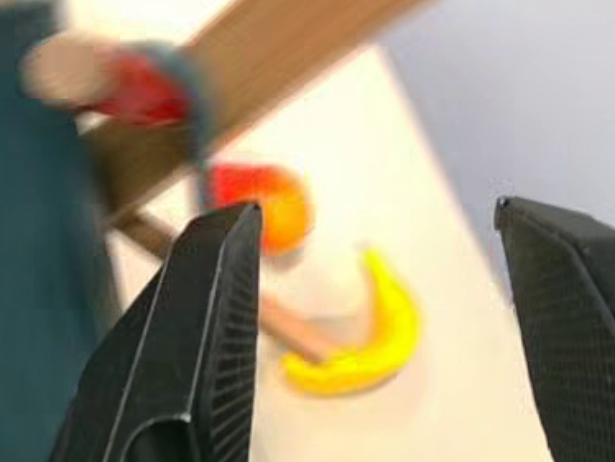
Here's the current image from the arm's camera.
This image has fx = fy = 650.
i need the depth for the spot at pixel 596,336
[cm] 6.9 centimetres
So how far away from us is the spot at pixel 184,334 in this picture (cm)? 6.7 centimetres
Tell me the distance from the camera to the spot at pixel 525,237. [cm] 8.9 centimetres
